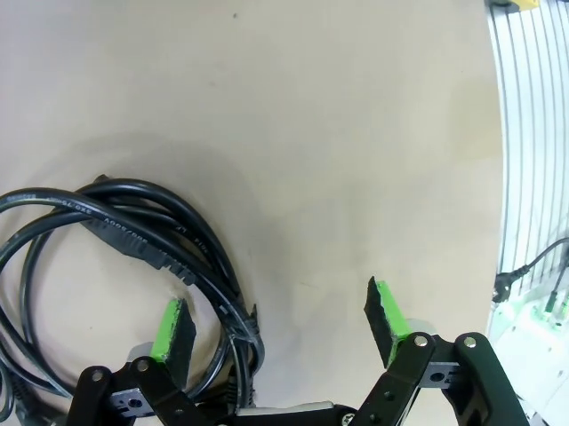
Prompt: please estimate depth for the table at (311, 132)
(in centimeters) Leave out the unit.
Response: 13.9

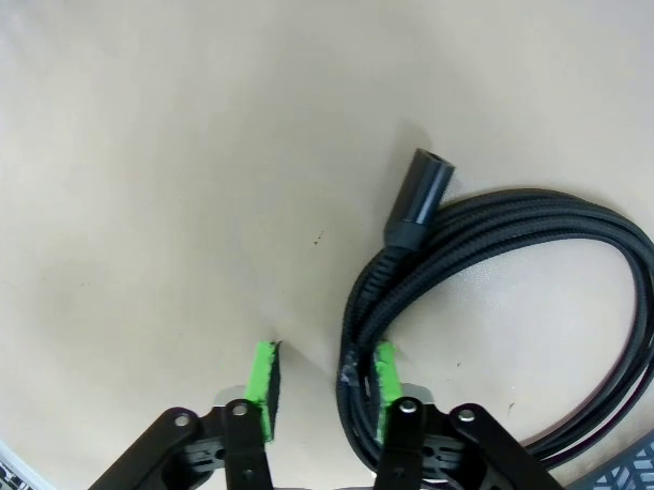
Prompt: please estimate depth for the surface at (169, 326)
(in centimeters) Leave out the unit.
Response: 16.3

